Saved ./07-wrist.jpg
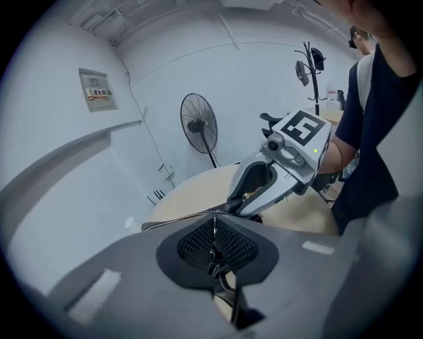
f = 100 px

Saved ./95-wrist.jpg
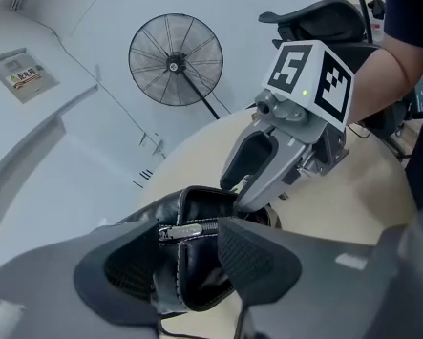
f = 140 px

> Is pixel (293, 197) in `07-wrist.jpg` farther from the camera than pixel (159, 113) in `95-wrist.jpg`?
No.
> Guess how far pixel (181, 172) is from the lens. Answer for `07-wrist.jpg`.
Around 168.0 cm.
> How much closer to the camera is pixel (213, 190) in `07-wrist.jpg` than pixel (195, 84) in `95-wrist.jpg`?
53.6 cm.
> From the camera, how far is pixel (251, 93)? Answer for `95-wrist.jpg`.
Around 145.5 cm.
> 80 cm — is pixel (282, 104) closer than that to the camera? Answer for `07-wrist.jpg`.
No.
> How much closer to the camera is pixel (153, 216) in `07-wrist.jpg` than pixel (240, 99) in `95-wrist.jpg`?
92.2 cm.
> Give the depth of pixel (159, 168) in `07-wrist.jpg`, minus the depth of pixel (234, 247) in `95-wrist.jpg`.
131.9 cm.
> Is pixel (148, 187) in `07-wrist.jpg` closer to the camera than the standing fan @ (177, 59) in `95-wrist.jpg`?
No.
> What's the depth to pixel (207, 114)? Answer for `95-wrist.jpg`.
Around 152.7 cm.
